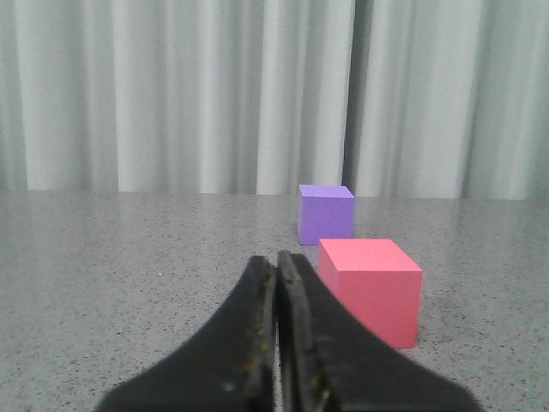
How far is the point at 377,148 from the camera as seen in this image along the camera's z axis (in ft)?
2.377

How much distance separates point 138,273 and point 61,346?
119mm

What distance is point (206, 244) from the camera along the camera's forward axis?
49.0cm

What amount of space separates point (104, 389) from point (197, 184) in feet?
1.614

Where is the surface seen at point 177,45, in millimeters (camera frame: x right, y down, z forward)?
(-158, -229, 683)

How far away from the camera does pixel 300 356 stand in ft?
0.259

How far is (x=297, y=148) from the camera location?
2.417 ft

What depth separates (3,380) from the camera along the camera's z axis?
0.845 ft

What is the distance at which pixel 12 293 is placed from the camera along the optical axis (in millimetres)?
364

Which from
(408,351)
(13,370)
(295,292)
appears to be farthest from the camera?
(408,351)

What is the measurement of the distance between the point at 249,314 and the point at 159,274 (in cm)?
34.6

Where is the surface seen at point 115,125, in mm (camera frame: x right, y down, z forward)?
(-265, -101, 700)

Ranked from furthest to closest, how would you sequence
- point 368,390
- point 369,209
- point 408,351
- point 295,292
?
point 369,209, point 408,351, point 295,292, point 368,390

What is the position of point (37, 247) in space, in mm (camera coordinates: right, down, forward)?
(-261, 67, 465)

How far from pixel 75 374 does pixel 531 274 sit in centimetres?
42.8

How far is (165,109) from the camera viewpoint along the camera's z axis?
2.320ft

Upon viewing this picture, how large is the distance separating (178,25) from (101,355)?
1.768ft

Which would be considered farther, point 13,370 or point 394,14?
point 394,14

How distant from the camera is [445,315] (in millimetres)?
352

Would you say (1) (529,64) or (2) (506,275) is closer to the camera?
(2) (506,275)

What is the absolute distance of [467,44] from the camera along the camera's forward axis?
0.686 m

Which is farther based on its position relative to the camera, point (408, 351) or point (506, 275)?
point (506, 275)

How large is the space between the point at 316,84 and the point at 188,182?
0.276 meters
